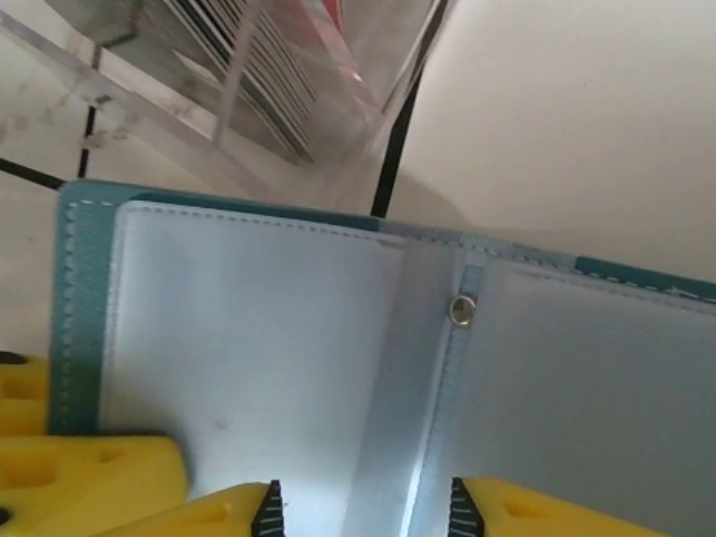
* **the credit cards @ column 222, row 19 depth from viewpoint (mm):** 99
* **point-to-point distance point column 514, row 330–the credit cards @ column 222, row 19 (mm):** 75
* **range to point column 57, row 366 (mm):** 109
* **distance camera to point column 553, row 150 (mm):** 116
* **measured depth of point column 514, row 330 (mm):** 115
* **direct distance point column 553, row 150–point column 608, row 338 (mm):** 37
